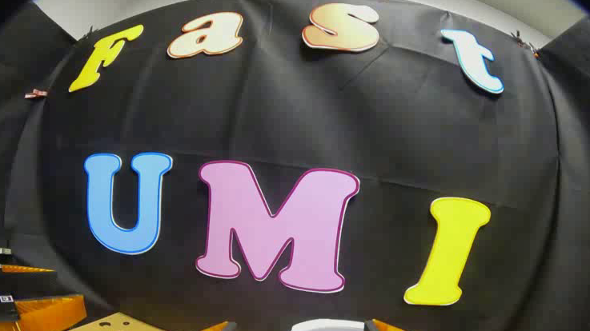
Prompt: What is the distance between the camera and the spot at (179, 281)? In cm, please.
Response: About 49.9 centimeters.

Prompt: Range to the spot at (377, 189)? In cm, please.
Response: Its depth is about 47.1 centimeters.

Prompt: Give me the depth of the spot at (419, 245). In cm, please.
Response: 45.1 centimeters or so.

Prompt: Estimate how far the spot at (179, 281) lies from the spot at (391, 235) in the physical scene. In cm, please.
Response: Approximately 49.3 centimeters.

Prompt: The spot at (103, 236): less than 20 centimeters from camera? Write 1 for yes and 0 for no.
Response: 0

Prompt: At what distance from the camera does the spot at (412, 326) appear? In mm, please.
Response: It's about 427 millimeters away.

